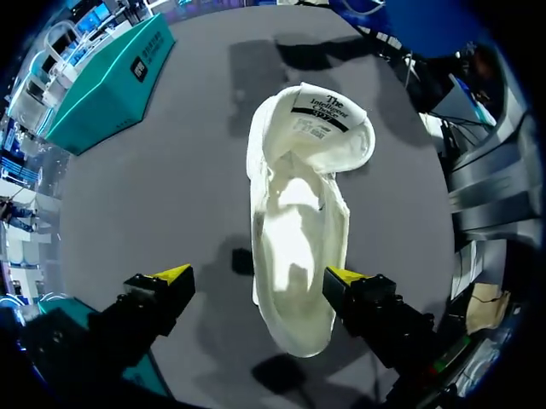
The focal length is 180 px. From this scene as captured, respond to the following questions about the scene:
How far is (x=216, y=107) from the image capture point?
0.895ft

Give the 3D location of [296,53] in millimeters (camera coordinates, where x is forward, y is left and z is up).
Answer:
(299, -66, 343)

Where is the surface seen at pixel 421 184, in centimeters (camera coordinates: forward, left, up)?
(23.3, -27.4, 3.5)

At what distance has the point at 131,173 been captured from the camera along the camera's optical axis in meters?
0.258

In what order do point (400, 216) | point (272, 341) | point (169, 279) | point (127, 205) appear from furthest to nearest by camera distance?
point (127, 205)
point (400, 216)
point (272, 341)
point (169, 279)

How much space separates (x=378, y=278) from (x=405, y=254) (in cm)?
21.7

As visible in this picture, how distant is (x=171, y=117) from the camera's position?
0.275m

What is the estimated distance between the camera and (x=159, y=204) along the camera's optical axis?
244 millimetres

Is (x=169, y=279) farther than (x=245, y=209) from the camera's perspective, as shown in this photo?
No

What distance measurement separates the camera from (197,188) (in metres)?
0.246

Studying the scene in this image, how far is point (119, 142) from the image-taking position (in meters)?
0.274

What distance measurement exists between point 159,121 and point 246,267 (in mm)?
304

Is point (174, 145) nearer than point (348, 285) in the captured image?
No

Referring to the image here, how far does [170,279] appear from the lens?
72mm

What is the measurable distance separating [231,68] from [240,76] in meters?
0.039

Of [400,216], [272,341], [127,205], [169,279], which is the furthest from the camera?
[127,205]

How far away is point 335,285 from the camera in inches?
3.42

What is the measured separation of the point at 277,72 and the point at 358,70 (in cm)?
19.4

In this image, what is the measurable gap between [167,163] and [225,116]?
0.122 m

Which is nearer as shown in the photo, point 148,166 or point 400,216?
point 400,216

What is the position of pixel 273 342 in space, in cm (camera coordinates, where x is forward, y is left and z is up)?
(20.0, -0.9, -19.6)

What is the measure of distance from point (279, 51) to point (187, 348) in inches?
24.04

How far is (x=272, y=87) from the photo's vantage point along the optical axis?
0.910 ft
